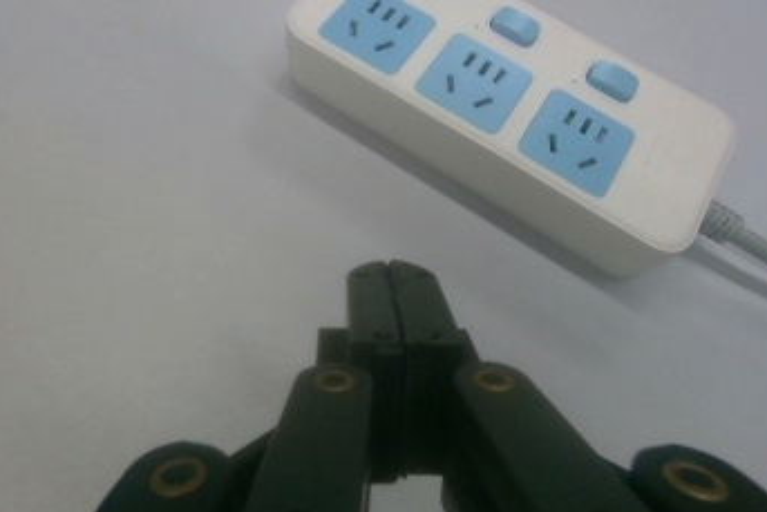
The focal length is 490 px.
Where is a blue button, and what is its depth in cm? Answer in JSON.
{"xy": [611, 79], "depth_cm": 17.9}
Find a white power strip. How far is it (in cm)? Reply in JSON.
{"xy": [531, 112], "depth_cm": 17.5}
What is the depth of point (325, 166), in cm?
19.5
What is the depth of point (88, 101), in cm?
19.6
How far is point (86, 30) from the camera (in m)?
0.207
